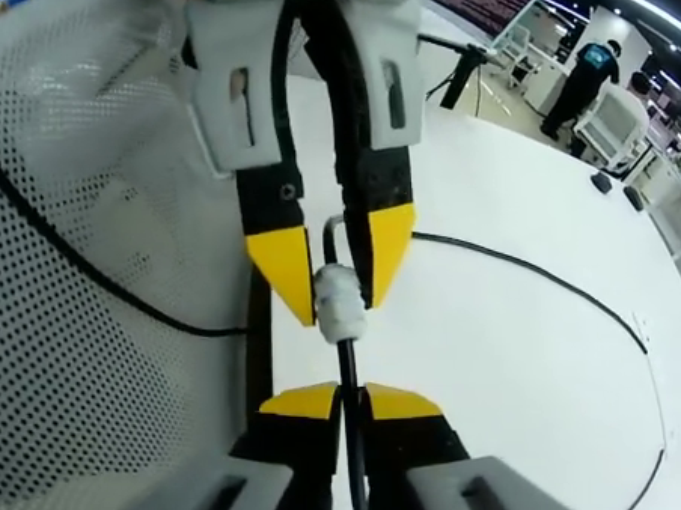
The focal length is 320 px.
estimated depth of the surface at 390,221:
117 mm
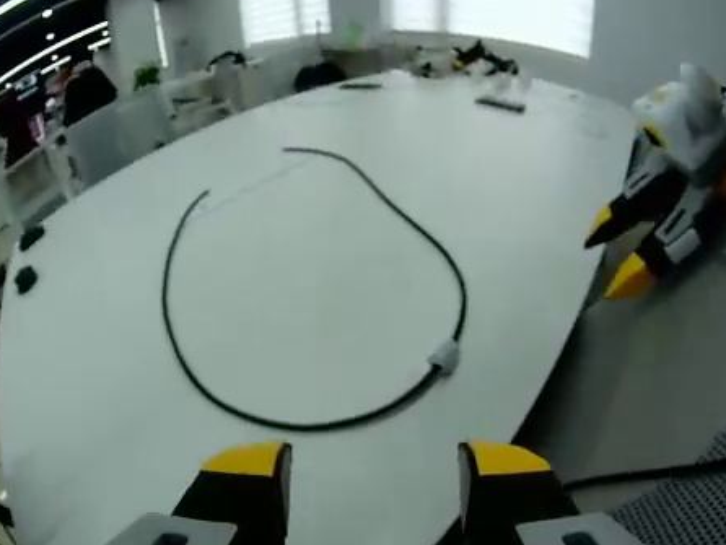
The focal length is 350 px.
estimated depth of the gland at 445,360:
296 mm
